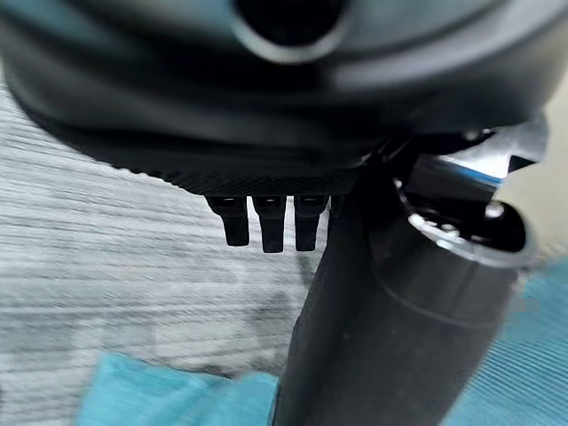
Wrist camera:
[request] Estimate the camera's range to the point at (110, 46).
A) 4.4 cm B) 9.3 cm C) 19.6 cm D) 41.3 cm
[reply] A
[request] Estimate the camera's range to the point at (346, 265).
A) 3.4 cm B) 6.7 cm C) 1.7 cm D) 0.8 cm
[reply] B
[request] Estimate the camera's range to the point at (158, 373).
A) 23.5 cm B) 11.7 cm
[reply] A
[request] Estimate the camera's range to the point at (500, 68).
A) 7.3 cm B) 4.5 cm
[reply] B
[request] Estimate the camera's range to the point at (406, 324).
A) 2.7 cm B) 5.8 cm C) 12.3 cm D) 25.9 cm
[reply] B
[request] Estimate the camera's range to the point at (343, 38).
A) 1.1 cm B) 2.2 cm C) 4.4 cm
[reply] C
